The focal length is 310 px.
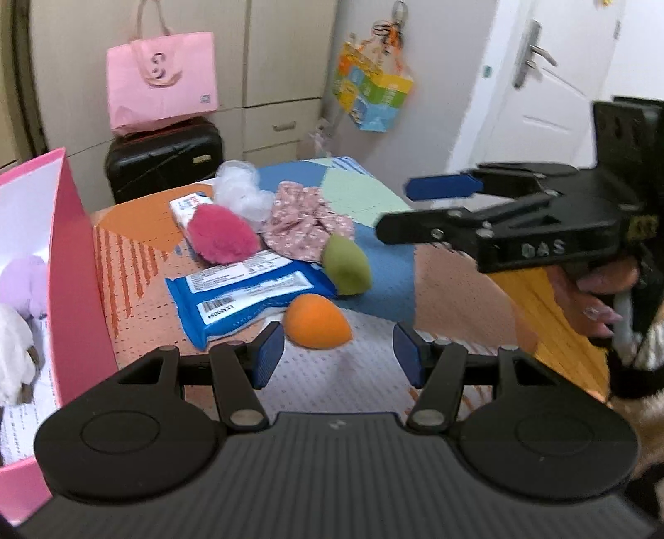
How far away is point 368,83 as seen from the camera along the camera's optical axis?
78.0 centimetres

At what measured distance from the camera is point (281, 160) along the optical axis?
126.6 centimetres

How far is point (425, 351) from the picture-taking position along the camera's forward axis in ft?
0.340

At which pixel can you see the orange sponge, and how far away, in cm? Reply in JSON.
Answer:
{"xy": [318, 326], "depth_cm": 22.1}

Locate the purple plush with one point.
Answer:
[23,286]

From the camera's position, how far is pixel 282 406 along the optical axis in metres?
0.197

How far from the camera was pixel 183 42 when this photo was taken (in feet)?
2.070

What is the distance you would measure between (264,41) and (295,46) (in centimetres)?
13.0

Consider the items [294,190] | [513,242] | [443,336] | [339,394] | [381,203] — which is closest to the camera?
[513,242]

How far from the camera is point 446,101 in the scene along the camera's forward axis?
2.325 feet

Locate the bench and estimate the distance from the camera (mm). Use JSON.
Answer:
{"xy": [377, 288], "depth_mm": 289}

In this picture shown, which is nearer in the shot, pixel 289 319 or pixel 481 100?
pixel 289 319

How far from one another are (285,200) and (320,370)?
15.6cm

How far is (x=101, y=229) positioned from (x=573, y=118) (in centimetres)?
150.8

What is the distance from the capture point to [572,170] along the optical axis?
0.159 m

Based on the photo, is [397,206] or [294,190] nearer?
[294,190]

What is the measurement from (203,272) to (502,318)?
293mm

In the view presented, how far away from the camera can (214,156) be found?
801mm

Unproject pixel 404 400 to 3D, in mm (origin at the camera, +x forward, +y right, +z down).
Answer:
(211, 52, 109)

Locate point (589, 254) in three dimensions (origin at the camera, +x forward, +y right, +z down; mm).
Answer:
(98, 108, -1)
